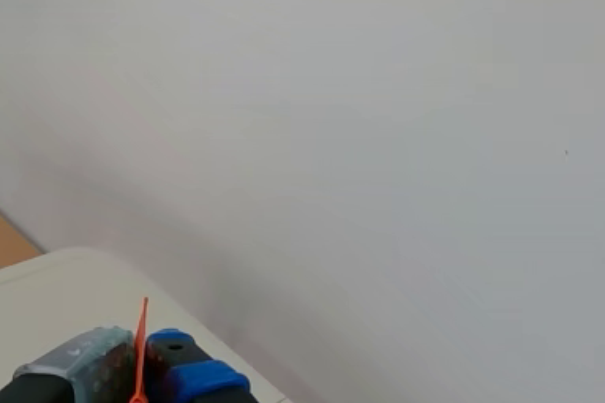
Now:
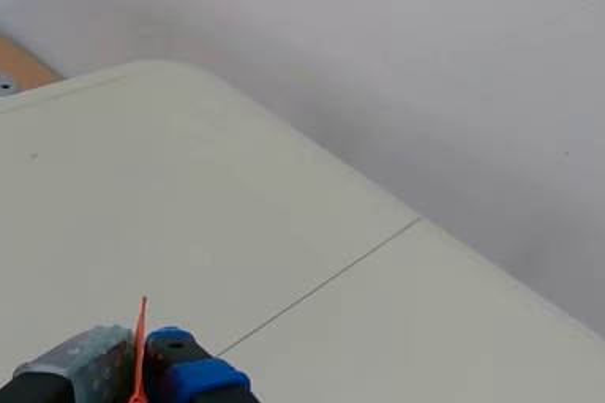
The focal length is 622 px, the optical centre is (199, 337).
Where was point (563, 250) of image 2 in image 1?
out of view
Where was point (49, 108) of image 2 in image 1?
out of view
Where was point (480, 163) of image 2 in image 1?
[342, 339]
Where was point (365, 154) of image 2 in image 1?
[255, 319]
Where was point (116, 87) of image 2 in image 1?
[46, 275]
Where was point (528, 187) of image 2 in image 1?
[377, 362]
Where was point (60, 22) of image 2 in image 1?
[4, 171]
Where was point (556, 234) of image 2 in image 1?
[399, 400]
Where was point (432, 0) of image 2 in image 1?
[303, 216]
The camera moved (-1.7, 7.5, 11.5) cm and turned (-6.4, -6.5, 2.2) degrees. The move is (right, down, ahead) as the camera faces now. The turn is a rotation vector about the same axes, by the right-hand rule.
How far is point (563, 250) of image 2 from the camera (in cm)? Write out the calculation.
Same point in image 1: out of view, so can't triangulate
Estimated depth ≈ 53.7 cm
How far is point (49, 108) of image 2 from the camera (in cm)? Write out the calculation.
Same point in image 1: out of view, so can't triangulate
Estimated depth ≈ 45.6 cm
